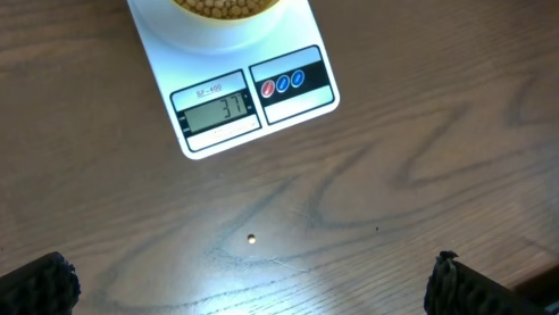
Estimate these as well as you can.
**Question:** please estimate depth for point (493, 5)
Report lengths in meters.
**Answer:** ~0.40 m

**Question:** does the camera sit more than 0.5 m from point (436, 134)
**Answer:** no

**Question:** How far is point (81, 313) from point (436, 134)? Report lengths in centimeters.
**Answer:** ~38 cm

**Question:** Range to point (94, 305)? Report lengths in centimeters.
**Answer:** ~32 cm

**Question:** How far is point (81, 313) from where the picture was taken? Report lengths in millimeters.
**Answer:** ~315 mm

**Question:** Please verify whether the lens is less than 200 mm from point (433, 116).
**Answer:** no

